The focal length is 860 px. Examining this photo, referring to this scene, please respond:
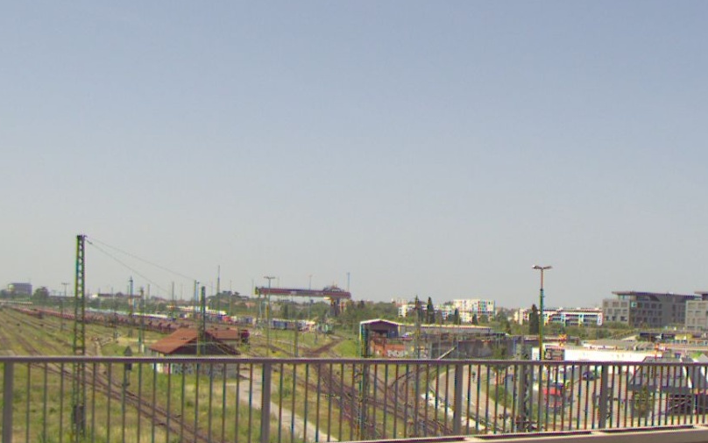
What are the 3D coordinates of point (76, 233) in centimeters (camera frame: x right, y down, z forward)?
(-1872, 95, 5979)

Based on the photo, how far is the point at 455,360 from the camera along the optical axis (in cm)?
953

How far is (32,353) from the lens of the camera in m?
7.42

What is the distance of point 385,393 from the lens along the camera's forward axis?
902 cm

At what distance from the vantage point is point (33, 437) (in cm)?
5664

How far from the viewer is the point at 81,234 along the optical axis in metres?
60.0

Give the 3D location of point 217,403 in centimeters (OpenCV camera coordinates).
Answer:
(-1241, 1599, 7796)

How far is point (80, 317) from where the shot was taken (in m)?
59.3

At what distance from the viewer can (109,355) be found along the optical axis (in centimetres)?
772

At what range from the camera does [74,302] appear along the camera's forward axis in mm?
59377

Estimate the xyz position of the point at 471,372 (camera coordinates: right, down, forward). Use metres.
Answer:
(1.34, 1.64, 9.61)

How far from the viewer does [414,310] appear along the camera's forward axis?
70500 millimetres
